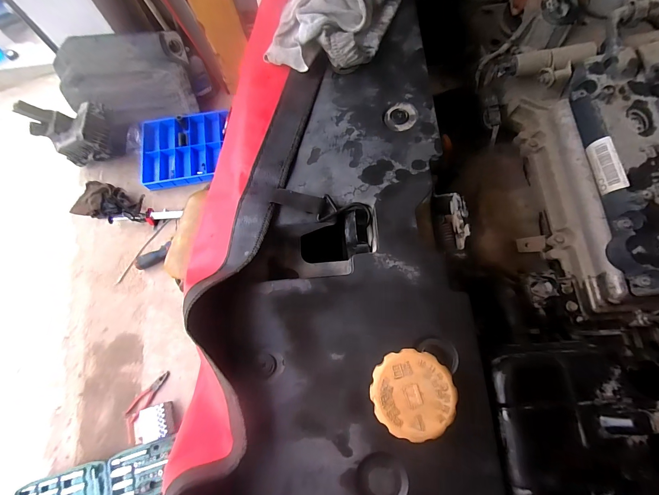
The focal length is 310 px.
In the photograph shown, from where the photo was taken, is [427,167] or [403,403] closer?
[403,403]

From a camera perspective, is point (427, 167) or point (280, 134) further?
point (280, 134)

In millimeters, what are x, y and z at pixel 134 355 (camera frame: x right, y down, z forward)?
(-786, 433, 1265)

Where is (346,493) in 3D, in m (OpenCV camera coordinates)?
(0.013, 0.189, 0.243)

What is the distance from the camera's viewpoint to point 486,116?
0.481 m

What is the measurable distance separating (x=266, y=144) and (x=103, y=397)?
1.386 meters

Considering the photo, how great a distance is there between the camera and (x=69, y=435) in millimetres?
1171

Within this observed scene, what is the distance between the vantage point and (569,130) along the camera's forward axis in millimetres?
439

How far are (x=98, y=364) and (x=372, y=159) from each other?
4.688 feet

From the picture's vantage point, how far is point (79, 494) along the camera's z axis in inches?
43.03

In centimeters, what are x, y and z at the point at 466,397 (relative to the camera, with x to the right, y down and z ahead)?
(10.9, 11.9, 25.0)

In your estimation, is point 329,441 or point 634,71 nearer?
point 329,441

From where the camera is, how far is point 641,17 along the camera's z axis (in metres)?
0.407

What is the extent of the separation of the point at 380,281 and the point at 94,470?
1.418m

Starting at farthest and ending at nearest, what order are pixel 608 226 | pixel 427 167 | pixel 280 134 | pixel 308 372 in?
pixel 608 226, pixel 280 134, pixel 427 167, pixel 308 372

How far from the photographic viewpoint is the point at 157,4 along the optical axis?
1.405 meters

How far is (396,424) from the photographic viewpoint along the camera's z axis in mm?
229

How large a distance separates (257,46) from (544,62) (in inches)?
15.61

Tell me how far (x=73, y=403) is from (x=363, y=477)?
1.461m

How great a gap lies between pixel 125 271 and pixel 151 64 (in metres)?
0.935

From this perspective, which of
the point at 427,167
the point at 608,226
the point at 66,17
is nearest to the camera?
the point at 427,167

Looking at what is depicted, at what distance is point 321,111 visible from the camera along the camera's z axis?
1.134 feet

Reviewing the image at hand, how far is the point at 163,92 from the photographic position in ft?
4.864
